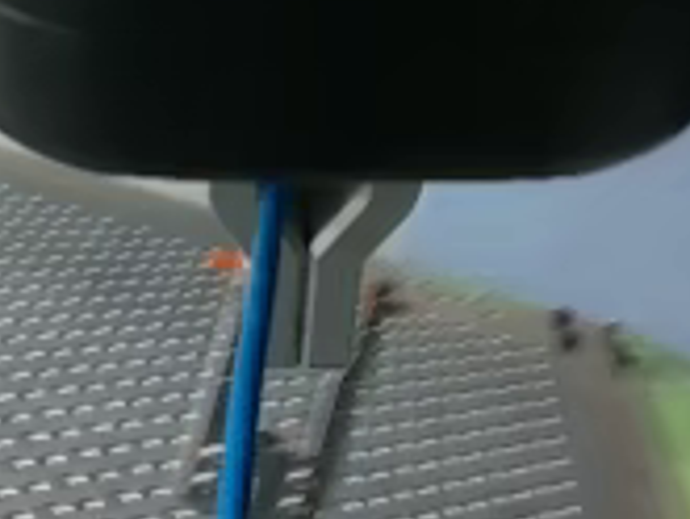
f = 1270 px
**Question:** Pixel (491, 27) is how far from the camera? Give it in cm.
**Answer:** about 8.5 cm

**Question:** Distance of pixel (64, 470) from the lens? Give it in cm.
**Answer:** about 45.7 cm

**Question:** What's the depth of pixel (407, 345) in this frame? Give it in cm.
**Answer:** about 65.3 cm

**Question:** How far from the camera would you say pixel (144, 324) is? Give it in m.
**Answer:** about 0.587 m

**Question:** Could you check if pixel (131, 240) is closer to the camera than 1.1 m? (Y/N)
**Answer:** Y

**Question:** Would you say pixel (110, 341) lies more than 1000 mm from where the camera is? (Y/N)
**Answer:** N

